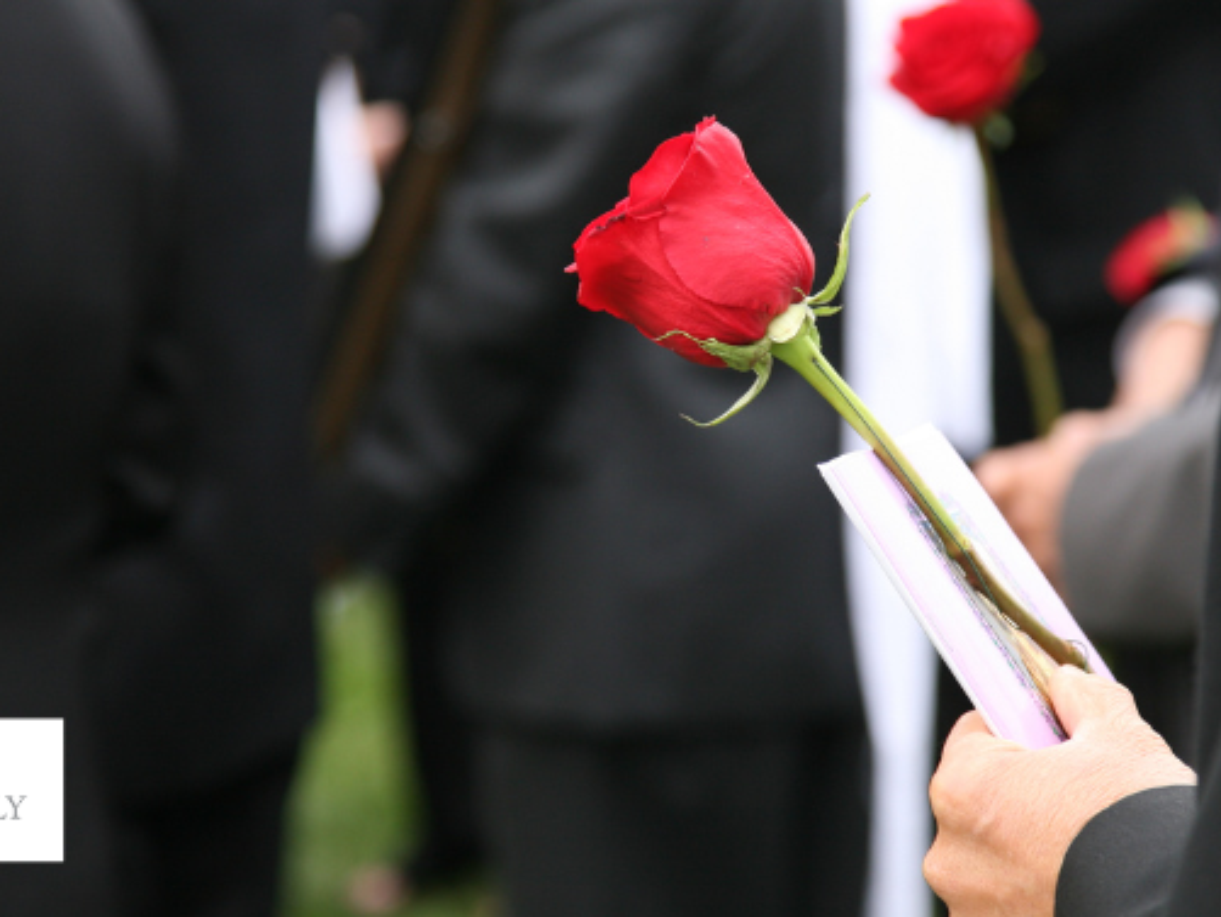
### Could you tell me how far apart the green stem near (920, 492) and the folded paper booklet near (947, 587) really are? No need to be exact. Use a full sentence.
The green stem near (920, 492) and the folded paper booklet near (947, 587) are 30 millimetres apart.

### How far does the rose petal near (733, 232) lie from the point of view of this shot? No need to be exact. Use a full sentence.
From where the picture was taken, the rose petal near (733, 232) is about 776 millimetres away.

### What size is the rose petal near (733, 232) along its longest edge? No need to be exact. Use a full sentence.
In the real world, the longest dimension of the rose petal near (733, 232) is about 58 millimetres.

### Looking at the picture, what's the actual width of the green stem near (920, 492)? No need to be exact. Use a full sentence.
Width-wise, the green stem near (920, 492) comes in at 5 millimetres.

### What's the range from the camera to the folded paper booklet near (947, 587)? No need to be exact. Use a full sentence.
The camera is separated from the folded paper booklet near (947, 587) by 799 millimetres.

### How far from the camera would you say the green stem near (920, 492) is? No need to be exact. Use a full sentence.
Seen from the camera, the green stem near (920, 492) lies at a depth of 796 millimetres.

